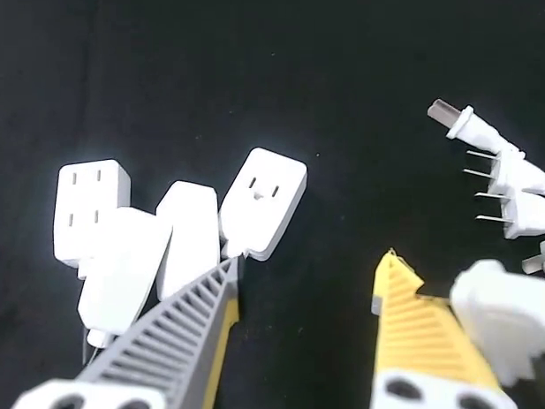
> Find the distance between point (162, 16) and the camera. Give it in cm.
I'd estimate 30 centimeters.
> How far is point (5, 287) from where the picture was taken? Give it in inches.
8 inches from the camera.
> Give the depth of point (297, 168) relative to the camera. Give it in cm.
Point (297, 168) sits about 20 centimeters away.
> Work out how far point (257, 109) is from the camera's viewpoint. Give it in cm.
Depth: 25 centimeters.
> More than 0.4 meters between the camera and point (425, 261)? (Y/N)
N
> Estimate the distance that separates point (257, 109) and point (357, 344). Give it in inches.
Roughly 6 inches.
